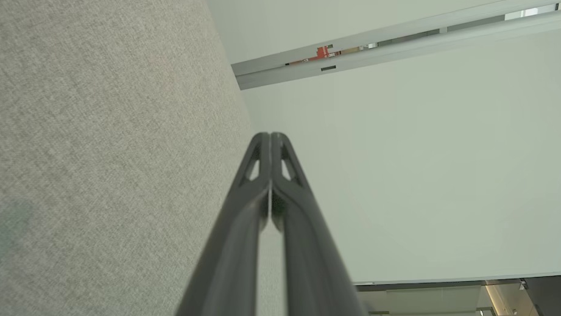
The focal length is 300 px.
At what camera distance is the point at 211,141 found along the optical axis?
0.300 meters

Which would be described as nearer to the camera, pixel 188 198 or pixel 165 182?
pixel 165 182

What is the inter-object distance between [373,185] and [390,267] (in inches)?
17.36

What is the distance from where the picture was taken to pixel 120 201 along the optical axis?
18.1cm

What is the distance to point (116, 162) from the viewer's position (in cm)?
18.0

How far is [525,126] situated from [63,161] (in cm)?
94.8

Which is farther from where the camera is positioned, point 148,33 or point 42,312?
point 148,33

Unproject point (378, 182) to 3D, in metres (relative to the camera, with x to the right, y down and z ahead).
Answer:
(0.291, 0.069, 0.906)

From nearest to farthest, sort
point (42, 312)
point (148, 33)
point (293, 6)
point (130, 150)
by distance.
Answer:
point (42, 312) → point (130, 150) → point (148, 33) → point (293, 6)

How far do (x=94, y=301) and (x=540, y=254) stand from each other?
136.4 cm

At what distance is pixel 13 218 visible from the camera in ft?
0.404

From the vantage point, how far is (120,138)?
184 mm

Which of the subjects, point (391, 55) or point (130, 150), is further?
point (391, 55)

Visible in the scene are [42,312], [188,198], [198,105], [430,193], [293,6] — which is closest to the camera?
[42,312]

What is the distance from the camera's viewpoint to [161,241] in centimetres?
21.3

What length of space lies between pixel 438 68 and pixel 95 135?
715mm

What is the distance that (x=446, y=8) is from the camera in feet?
1.912

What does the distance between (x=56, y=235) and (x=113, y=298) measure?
0.175ft

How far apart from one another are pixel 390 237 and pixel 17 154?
1.085 m

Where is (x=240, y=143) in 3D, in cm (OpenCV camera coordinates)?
(-5.0, -2.0, 37.9)

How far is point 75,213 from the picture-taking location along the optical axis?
0.152m

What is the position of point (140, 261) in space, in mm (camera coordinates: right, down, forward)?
(-89, 66, 193)

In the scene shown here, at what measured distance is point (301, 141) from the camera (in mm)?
829
